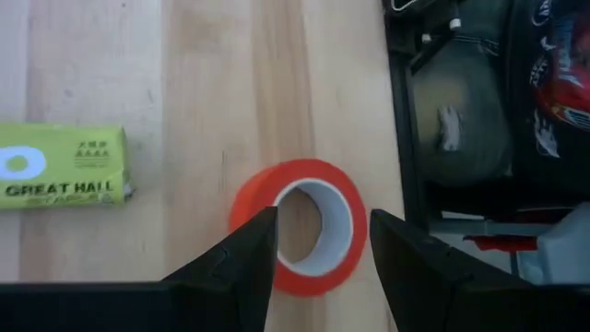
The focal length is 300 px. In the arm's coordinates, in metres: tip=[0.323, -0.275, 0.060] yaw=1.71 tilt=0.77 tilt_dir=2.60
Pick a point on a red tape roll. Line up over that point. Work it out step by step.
Red tape roll: pixel (300, 226)
Spot straight below the gripper: (277, 224)
Error right in the picture ≈ 0.013 m
Error up in the picture ≈ -0.001 m
Picture right, in the arm's axes = (cos(yaw), sin(yaw)) = (cos(1.71), sin(1.71)) = (-0.139, 0.990)
Picture up, in the arm's axes = (-sin(yaw), cos(yaw)) = (-0.990, -0.139)
Move = error right × picture right + error up × picture up = 0.013 × (-0.139, 0.990) + (-0.001) × (-0.990, -0.139) = (-0.001, 0.013) m
Target = tip + move = (0.323, -0.275) + (-0.001, 0.013) = (0.322, -0.262) m
Distance to move = √((-0.001)² + 0.013²) = 0.013 m
Lined up before moving (within 0.02 m)? 0.013 < 0.02, so yes
